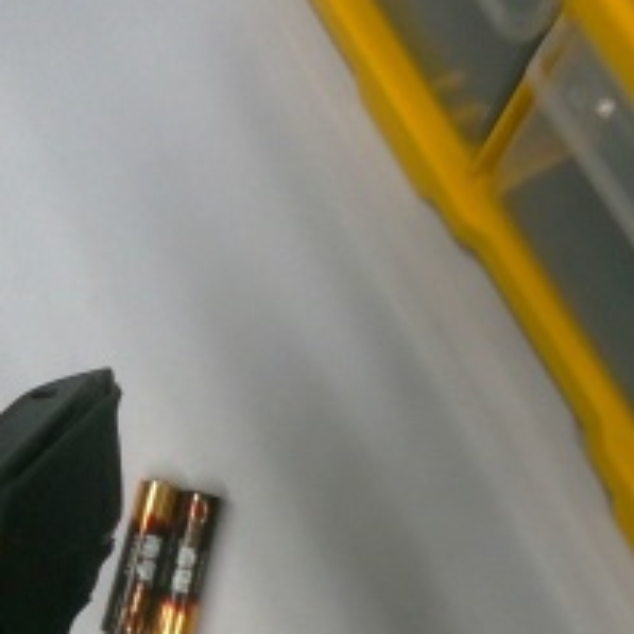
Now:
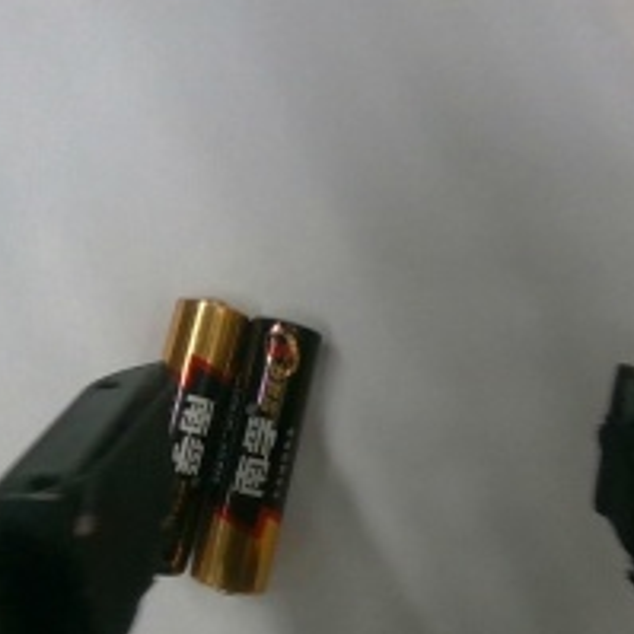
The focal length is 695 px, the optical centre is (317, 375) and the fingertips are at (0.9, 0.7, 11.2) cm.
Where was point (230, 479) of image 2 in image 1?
[170, 582]
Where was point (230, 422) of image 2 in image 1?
[170, 549]
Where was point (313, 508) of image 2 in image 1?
[220, 599]
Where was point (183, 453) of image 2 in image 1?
[143, 569]
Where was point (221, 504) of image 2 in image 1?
[165, 598]
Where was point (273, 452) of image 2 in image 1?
[194, 566]
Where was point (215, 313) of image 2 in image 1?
[162, 489]
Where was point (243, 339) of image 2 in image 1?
[177, 502]
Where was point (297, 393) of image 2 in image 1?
[208, 533]
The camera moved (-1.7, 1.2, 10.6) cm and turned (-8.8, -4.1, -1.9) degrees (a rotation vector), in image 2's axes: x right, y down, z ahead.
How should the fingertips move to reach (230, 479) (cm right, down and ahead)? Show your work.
Same point in image 1: (170, 582)
Lens distortion: small, but the point shifts too little to triangulate reliably
Depth: about 12.3 cm
Right of the camera = (x - centre x) * depth / focal length = (230 - 317) * 12.3 / 695 = -1.5 cm
Down from the camera = (y - centre y) * depth / focal length = (479 - 375) * 12.3 / 695 = 1.8 cm
Offset = (right, down, depth) - fingertips = (-1.5, 1.8, 12.3) - (0.9, 0.7, 11.2) = (-2.4, 1.1, 1.1) cm
Is that point where the fingertips would close? maybe
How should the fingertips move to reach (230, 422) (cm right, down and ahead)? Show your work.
Same point in image 1: (170, 549)
Lens distortion: small, but the point shifts too little to triangulate reliably
Depth: about 12.5 cm
Right of the camera = (x - centre x) * depth / focal length = (230 - 317) * 12.5 / 695 = -1.6 cm
Down from the camera = (y - centre y) * depth / focal length = (422 - 375) * 12.5 / 695 = 0.8 cm
Offset = (right, down, depth) - fingertips = (-1.6, 0.8, 12.5) - (0.9, 0.7, 11.2) = (-2.5, 0.1, 1.3) cm
Is that point where the fingertips would close? maybe
